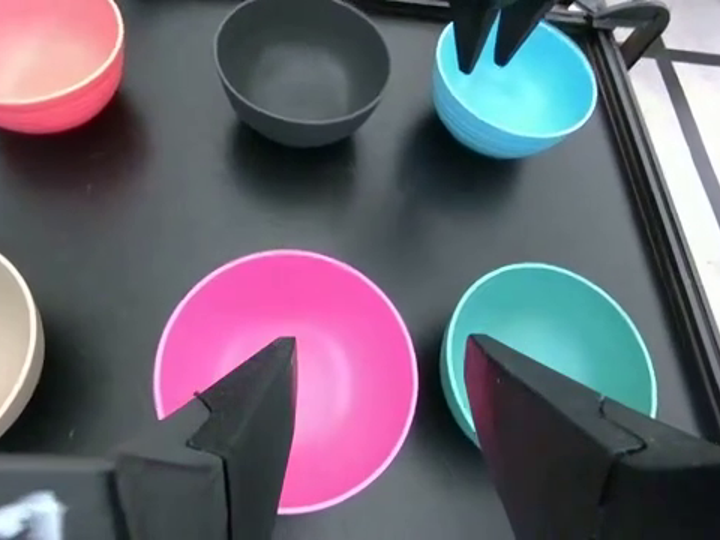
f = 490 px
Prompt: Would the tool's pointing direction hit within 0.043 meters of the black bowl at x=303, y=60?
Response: no

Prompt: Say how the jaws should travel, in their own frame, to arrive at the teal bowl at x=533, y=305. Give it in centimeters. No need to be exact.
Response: right 14 centimeters; down 10 centimeters; forward 25 centimeters

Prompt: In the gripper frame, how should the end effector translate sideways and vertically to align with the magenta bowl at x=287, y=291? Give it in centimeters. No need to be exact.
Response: left 4 centimeters; down 7 centimeters

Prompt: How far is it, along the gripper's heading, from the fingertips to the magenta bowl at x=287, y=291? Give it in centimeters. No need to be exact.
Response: roughly 20 centimeters

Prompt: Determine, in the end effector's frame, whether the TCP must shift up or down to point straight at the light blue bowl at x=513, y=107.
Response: up

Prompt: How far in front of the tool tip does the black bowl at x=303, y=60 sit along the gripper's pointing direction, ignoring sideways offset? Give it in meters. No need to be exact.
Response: roughly 0.40 meters

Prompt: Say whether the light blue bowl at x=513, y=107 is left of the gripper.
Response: no

